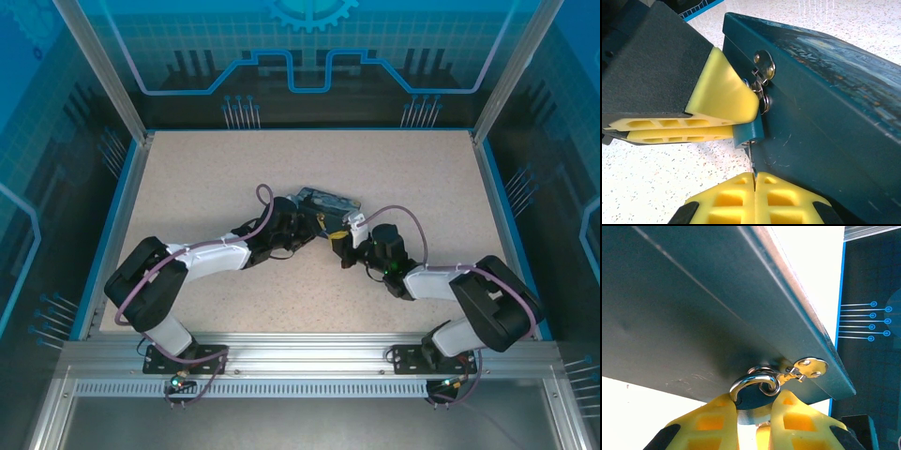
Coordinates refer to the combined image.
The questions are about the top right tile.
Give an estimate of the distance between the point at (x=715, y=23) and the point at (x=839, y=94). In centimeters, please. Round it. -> The point at (x=715, y=23) and the point at (x=839, y=94) are 55 cm apart.
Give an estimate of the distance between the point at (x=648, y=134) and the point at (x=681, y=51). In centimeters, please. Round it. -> The point at (x=648, y=134) and the point at (x=681, y=51) are 5 cm apart.
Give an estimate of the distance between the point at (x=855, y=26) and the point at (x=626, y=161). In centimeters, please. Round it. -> The point at (x=855, y=26) and the point at (x=626, y=161) are 44 cm apart.
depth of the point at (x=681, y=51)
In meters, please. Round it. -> The point at (x=681, y=51) sits 0.08 m from the camera.
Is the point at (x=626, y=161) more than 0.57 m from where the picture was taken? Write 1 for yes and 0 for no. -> 0
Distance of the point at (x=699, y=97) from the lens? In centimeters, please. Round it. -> Seen from the camera, the point at (x=699, y=97) lies at a depth of 7 cm.
